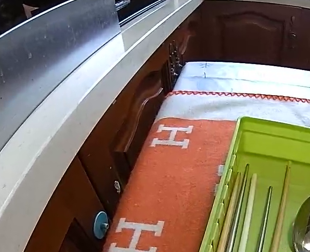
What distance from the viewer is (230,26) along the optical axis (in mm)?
907

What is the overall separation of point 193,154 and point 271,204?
4.27 inches

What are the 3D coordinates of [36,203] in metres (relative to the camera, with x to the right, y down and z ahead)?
(-0.096, 0.054, 0.187)

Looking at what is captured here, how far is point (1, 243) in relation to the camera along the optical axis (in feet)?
0.481

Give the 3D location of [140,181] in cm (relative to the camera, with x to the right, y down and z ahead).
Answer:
(-1.6, 5.9, 28.2)

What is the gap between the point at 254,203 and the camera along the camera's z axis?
23.0 centimetres

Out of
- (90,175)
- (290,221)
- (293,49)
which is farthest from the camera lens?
(293,49)

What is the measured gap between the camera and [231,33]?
92.5 cm

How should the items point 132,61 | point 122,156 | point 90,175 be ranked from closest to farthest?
point 90,175 < point 132,61 < point 122,156

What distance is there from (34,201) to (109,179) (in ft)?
0.564

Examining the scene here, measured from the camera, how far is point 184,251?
8.09 inches

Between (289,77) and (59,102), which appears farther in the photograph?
(289,77)

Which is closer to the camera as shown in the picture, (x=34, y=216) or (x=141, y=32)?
(x=34, y=216)

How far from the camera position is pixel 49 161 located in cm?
20.6

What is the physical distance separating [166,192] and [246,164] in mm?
94

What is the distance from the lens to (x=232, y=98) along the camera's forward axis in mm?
392

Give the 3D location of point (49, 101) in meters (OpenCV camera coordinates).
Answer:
(-0.113, -0.031, 0.266)

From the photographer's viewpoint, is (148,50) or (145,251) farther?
(148,50)

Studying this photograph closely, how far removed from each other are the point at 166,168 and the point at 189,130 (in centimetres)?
7.2

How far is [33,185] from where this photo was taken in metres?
0.186

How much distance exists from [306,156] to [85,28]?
1.067 feet

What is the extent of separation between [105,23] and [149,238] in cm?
32.2

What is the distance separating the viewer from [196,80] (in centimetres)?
46.2
